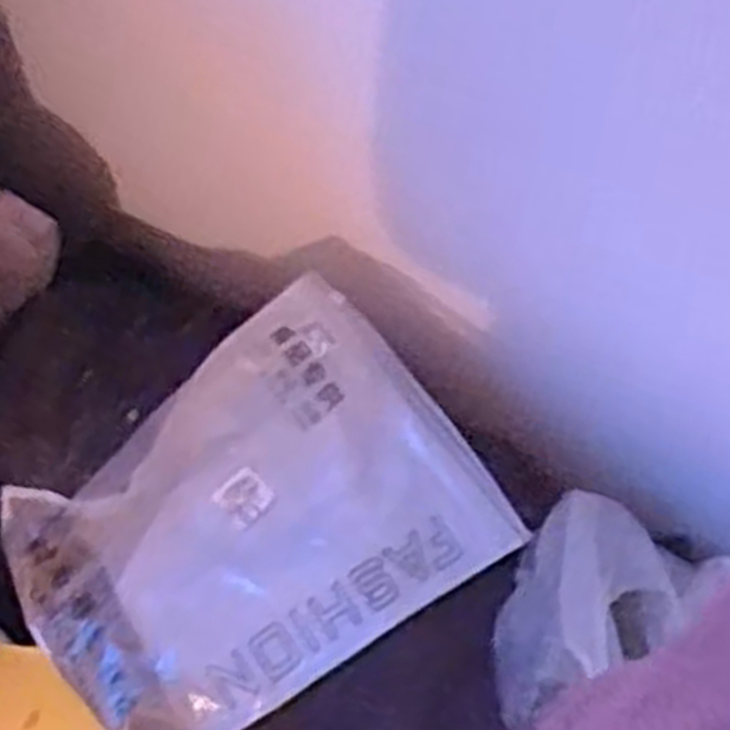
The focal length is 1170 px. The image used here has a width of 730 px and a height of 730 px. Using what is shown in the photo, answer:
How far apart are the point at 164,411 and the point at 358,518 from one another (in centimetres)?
14.6

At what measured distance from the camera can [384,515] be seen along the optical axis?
690 mm

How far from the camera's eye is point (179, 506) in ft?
2.379

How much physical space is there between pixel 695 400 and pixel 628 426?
4.8 cm

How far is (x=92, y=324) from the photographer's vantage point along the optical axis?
88.8cm

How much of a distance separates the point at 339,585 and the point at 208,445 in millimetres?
126

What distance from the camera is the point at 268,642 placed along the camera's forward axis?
67.5 centimetres

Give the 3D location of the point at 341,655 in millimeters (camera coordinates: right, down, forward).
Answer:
(-14, 165, 666)

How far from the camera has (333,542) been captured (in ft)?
2.265

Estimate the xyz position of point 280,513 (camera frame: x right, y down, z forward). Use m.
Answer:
(-0.053, 0.091, 0.714)

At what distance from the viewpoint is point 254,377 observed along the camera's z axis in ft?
2.421

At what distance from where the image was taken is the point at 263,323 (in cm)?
75.1

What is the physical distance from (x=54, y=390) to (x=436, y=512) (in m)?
0.338

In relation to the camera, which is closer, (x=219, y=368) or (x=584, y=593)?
(x=584, y=593)

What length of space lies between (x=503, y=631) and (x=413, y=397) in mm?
153

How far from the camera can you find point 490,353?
2.684 feet

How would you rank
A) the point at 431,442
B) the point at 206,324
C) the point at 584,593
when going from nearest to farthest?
the point at 584,593 → the point at 431,442 → the point at 206,324

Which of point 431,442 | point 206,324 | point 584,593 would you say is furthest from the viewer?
point 206,324

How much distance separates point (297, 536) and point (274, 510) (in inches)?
0.96

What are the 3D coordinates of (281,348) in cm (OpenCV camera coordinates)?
(-5.4, -1.0, 74.2)

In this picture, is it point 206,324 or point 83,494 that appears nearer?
point 83,494

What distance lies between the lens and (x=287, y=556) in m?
0.698
